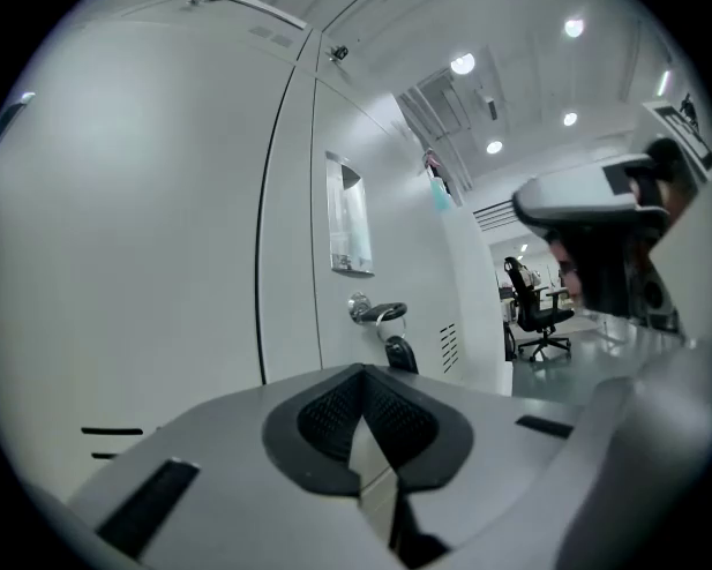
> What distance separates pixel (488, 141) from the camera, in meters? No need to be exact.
3.4 meters
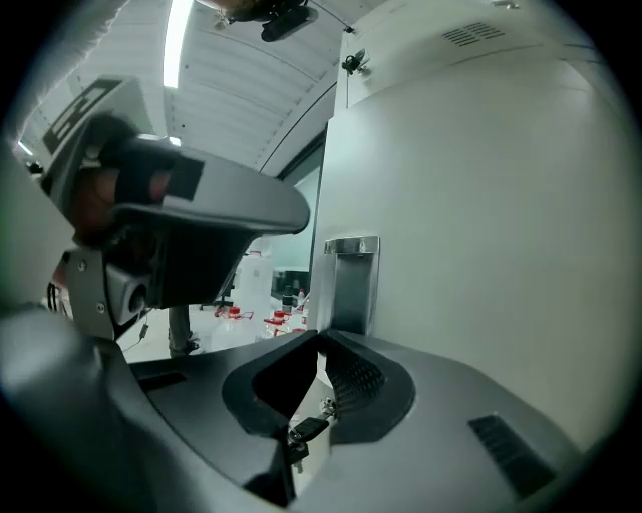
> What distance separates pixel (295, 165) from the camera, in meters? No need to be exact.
2.3 meters
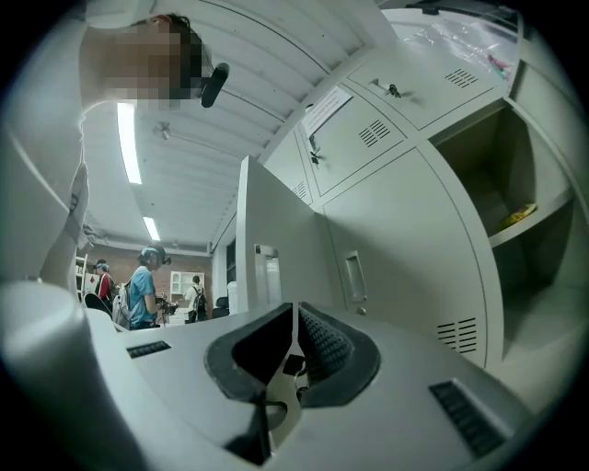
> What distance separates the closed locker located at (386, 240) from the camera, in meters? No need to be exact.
0.2 meters
